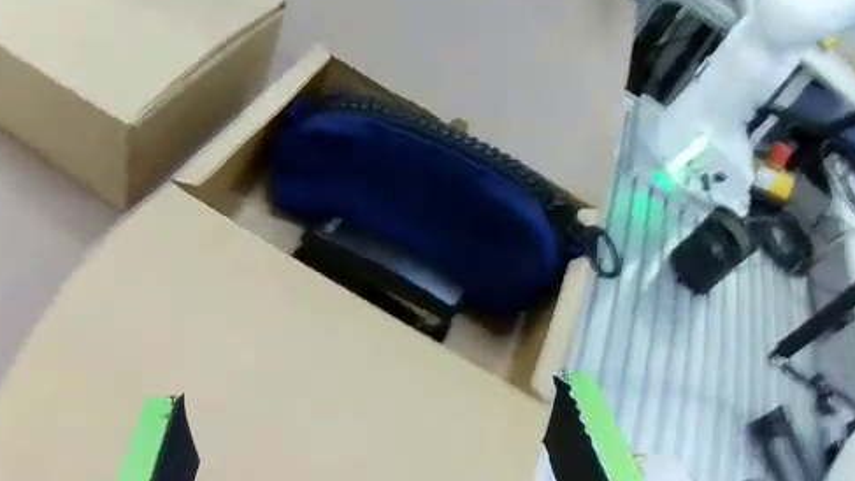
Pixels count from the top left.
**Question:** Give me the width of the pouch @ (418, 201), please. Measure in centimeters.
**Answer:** roughly 8.8 centimeters

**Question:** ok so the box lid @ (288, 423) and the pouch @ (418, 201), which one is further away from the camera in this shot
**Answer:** The pouch, it's more distant.

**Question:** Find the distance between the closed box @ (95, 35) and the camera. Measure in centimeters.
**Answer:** I'd say 38.8 centimeters.

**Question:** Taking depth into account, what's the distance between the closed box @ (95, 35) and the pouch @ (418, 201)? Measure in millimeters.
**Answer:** Roughly 240 millimeters in a straight line.

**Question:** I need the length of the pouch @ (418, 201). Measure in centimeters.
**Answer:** 21.3 centimeters.

